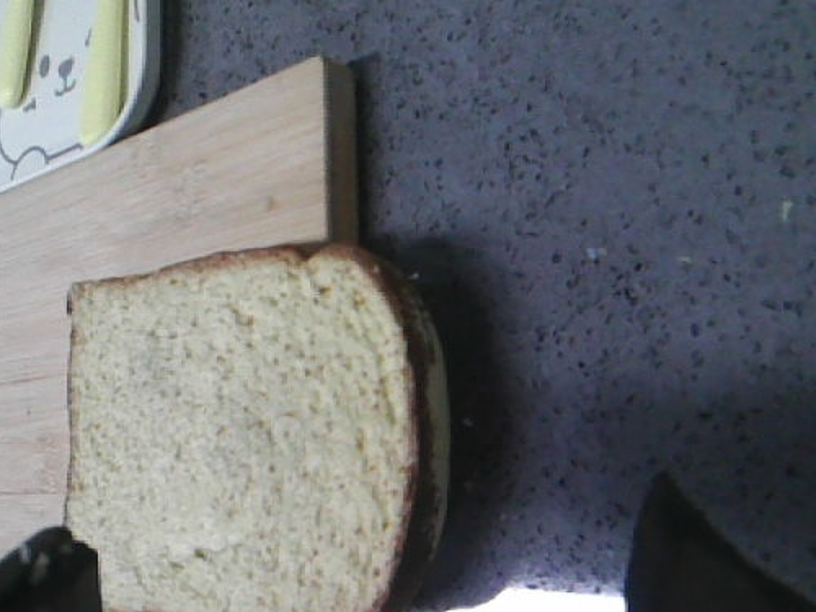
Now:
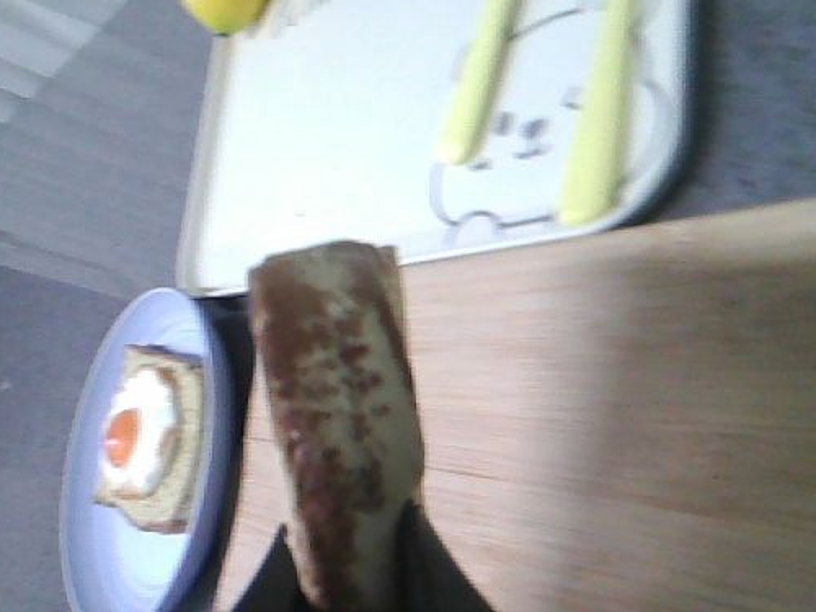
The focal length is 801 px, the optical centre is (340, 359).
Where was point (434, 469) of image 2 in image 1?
[0, 384]
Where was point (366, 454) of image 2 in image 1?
moved
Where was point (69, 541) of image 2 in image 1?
out of view
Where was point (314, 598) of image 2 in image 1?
on the gripper
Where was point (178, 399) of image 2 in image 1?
out of view
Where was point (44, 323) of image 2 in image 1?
out of view
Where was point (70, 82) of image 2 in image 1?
out of view
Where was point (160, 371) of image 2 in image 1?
out of view
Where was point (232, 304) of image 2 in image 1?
out of view
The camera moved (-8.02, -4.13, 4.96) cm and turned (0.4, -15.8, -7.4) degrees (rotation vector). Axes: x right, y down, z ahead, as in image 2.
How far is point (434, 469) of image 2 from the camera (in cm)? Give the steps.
In image 1: (0, 384)
Lens distortion: small
With the camera's turn undone = (0, 384) rotated by (-0.4, 15.8, 7.4) degrees = (238, 360)
Disparity in x = 238 - 434 = -196 px
Pixels from centre = 238 - 340 = -102 px
Depth = (focal length × move right - pixels from centre × move ahead) / disparity = (801 × (-8.02) - (-102) × 4.96) / (-196) = (-6424.02 - (-505.92)) / (-196) = -5918.1 / (-196) = 30.2 cm
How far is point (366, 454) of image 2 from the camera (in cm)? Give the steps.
In image 1: it moved, so can't triangulate
Depth by eye ≈ 9.0 cm
